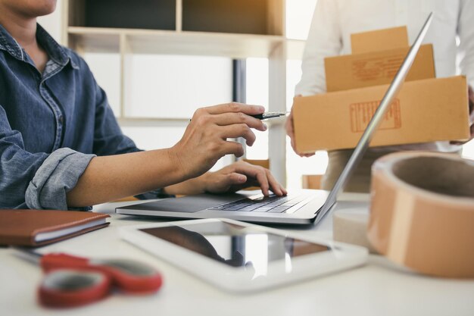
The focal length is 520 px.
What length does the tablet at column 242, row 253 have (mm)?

Probably 194 mm.

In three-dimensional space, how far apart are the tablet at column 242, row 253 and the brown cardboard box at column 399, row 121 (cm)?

Close to 58.4 cm.

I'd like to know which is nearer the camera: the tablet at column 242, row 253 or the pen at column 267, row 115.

That's the tablet.

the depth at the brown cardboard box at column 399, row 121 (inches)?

Somewhere near 35.9 in.

